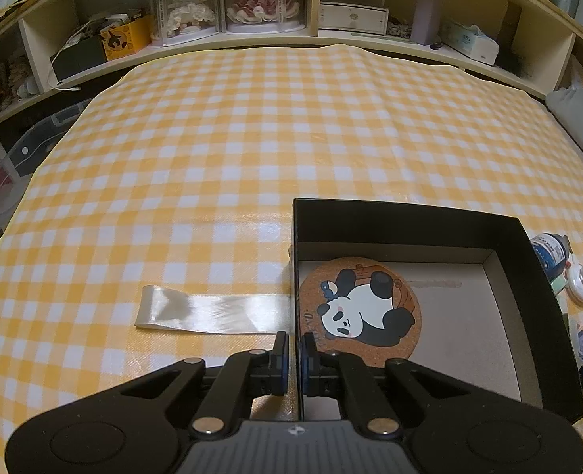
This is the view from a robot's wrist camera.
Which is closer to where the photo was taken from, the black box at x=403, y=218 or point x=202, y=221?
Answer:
black box at x=403, y=218
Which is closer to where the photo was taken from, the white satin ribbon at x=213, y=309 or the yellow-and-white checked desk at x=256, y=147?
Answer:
white satin ribbon
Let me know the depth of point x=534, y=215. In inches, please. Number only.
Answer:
11.6
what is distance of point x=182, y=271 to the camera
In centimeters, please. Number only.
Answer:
23.0
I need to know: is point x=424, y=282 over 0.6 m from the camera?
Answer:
No
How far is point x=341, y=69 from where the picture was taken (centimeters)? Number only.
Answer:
45.3
